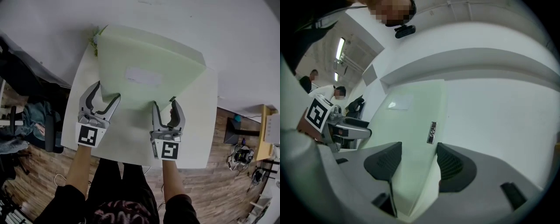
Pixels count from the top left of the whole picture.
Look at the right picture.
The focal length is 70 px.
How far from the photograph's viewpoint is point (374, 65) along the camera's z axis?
649 millimetres

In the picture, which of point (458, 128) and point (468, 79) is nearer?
point (458, 128)

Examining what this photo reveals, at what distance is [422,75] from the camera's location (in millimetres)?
607

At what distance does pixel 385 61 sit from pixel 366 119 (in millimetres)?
847

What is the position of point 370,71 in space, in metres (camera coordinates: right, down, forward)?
(-0.688, -0.544, 0.700)

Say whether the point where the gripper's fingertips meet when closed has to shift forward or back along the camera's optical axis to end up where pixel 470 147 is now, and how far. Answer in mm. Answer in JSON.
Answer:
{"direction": "forward", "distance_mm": 171}

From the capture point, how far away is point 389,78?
0.70 meters

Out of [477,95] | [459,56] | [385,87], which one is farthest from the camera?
[385,87]

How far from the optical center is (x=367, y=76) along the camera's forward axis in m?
0.77

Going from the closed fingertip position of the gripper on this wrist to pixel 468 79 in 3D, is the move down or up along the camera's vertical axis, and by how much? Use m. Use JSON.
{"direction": "up", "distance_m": 0.276}

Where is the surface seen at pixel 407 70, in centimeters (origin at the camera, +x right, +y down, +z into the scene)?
(-12.3, -39.3, 58.7)

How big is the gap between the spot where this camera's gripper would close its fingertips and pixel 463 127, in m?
0.34

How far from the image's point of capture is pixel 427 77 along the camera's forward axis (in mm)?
564

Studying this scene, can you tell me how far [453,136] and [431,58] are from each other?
57.5 centimetres

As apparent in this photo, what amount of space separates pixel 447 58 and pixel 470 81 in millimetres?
251

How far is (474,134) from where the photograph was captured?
28.7 cm

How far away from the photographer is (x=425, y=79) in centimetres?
56.8

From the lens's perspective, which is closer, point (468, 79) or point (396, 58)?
point (468, 79)

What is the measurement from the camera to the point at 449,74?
1.568 ft

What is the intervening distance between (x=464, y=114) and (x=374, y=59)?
1403 millimetres

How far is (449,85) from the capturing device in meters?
0.45

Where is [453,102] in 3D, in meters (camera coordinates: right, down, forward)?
(0.213, -0.055, 0.400)

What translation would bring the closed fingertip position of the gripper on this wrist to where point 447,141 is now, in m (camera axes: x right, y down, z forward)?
(0.162, 0.126, 0.233)

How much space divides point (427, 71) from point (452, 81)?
0.846ft

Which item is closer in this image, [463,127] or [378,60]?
[463,127]

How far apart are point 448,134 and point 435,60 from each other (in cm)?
55.2

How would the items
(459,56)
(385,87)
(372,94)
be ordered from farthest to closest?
(385,87), (372,94), (459,56)
